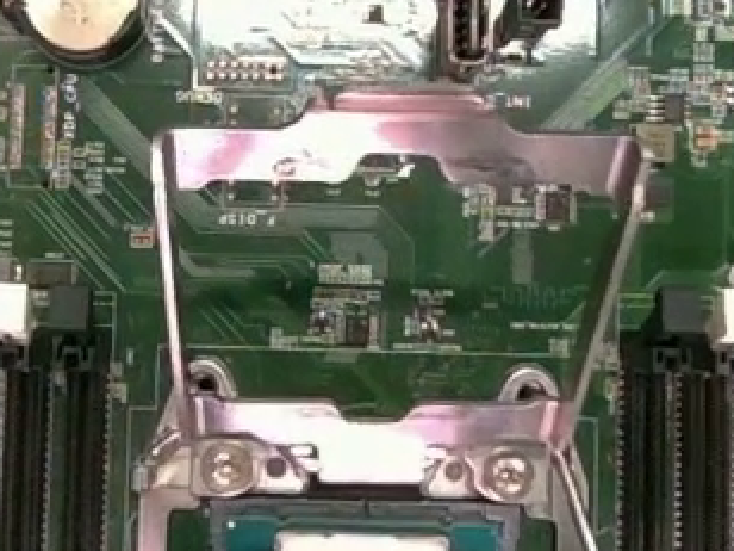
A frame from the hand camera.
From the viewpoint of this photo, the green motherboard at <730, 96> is 17.1 centimetres away.
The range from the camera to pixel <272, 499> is 15.3 centimetres.
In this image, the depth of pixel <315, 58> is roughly 16.5 centimetres.
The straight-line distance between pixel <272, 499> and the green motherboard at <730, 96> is 10.6 centimetres.
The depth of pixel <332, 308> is 16.3 centimetres.
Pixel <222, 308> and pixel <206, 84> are 3.9 centimetres apart.
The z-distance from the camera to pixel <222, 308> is 16.2 centimetres.
